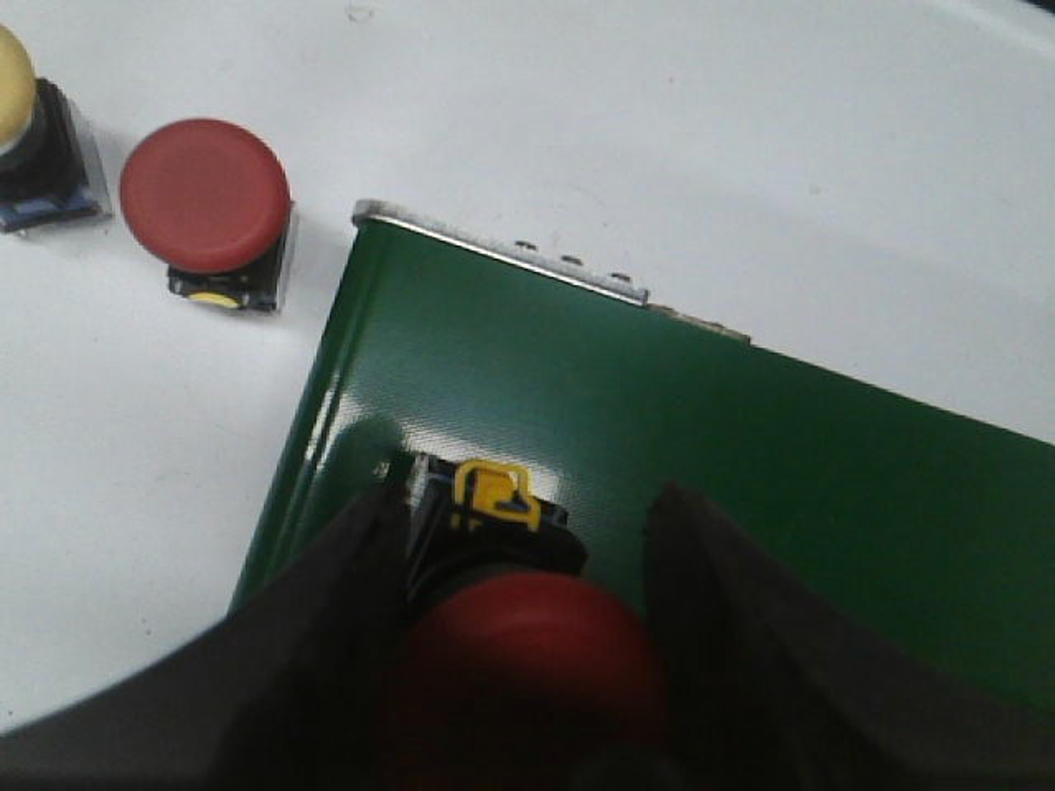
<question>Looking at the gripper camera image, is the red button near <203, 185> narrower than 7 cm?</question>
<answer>yep</answer>
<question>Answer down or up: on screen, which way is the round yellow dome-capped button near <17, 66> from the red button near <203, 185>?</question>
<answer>up</answer>
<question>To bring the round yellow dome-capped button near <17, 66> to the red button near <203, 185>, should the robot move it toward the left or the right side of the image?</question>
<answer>right</answer>
